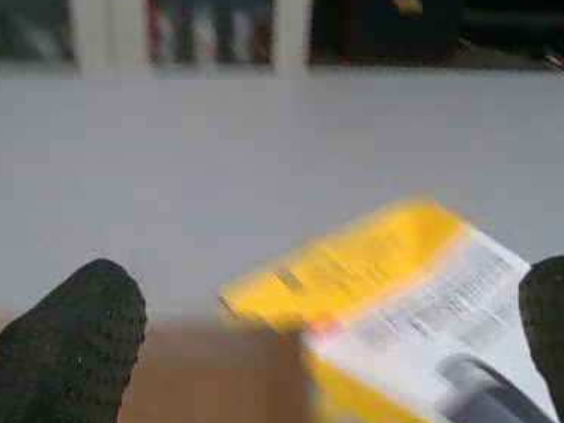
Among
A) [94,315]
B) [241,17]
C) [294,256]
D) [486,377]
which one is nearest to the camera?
[94,315]

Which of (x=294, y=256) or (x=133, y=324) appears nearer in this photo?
(x=133, y=324)

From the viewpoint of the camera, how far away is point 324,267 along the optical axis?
0.835 ft

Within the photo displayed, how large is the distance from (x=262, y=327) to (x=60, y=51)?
0.970 meters

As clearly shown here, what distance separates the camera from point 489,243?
0.265m

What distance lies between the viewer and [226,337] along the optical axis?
21.1cm

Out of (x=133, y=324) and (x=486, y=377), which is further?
(x=486, y=377)

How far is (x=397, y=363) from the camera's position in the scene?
8.06 inches

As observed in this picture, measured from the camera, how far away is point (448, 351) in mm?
212

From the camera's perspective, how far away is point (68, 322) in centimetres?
7.6

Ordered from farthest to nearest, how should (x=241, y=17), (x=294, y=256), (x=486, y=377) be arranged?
1. (x=241, y=17)
2. (x=294, y=256)
3. (x=486, y=377)

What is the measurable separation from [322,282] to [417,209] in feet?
0.219

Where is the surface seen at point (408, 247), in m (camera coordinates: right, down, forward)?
(0.054, 0.016, 0.265)

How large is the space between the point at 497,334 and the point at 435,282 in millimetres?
36

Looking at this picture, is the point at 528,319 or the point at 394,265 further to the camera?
the point at 394,265

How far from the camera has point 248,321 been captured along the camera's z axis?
0.217 metres

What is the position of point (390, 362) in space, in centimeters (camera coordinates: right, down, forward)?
(3.6, 5.1, 20.5)

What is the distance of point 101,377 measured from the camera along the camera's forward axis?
81 millimetres

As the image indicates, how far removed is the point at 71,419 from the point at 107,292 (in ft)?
0.070

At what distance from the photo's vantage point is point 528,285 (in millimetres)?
101

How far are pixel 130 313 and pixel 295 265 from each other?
165mm

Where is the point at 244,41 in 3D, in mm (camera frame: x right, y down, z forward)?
(-68, -299, 1102)

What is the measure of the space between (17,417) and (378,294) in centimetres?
19.1
